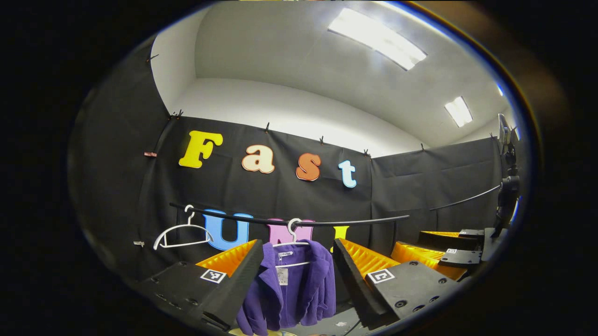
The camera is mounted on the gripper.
Question: Along the viewing direction, how far away is the spot at pixel (181, 167), in meters? Leave out the unit.
Answer: 0.81

Question: Okay, the spot at pixel (245, 64) versus the spot at pixel (372, 117): which one's closer to the camera?
Answer: spot at pixel (245, 64)

Question: What's the depth to the spot at pixel (317, 154), in meters? Leave out the unit.
Answer: 1.24

Question: Which one is more in the foreground, the spot at pixel (310, 183) or the spot at pixel (392, 79)?
Answer: spot at pixel (310, 183)

Question: Not the pixel distance, the real one: how far is the spot at pixel (310, 183) from the spot at pixel (372, 117), in meters? Leave out the unit.
Answer: 2.14

Question: Estimate the distance from the camera to the spot at pixel (328, 187). In meters, please. Leave out the unit.
Answer: 1.09

